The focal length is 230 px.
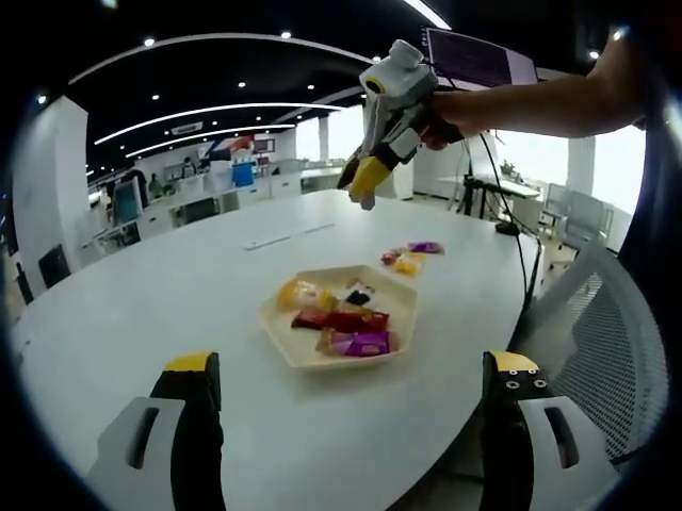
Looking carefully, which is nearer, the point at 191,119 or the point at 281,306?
the point at 281,306

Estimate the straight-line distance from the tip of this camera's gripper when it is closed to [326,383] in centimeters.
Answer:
12.2

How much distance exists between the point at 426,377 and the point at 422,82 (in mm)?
326

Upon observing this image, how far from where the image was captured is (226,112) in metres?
4.42

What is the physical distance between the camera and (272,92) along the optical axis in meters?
4.01

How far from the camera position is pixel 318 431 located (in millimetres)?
158

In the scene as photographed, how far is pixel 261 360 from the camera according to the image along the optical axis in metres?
0.24

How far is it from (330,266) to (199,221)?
2.715ft

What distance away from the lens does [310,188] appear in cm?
350.5

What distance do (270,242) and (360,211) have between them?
0.40m

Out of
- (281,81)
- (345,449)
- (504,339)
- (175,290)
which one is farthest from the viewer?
(281,81)

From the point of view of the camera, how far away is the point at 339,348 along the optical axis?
0.782 feet

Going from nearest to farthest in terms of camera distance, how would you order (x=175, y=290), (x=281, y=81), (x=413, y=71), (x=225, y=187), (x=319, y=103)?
(x=413, y=71) → (x=175, y=290) → (x=225, y=187) → (x=281, y=81) → (x=319, y=103)

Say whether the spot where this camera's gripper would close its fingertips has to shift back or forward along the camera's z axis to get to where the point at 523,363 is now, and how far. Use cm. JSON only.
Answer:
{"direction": "back", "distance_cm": 5.0}

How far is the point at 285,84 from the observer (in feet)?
12.32

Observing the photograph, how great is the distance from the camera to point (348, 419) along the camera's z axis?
171 mm

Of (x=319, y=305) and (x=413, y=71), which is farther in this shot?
(x=319, y=305)

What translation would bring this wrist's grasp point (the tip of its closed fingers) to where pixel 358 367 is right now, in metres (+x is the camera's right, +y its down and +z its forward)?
(0.012, 0.072, 0.106)

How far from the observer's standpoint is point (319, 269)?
0.37 meters

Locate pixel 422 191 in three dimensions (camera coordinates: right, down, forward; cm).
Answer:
(173.3, -161.0, 503.1)

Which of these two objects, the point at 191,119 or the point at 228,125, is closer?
the point at 191,119

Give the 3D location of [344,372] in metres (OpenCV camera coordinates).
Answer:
(-0.006, 0.125, 0.225)

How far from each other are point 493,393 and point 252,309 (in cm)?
34.1

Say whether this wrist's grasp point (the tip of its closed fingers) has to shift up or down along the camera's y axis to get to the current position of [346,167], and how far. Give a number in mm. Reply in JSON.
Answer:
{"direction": "up", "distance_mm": 167}

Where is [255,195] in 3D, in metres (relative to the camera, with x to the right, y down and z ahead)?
(-1.044, -0.694, 2.260)

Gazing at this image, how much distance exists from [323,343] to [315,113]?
670.0cm

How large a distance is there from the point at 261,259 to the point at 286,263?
0.241ft
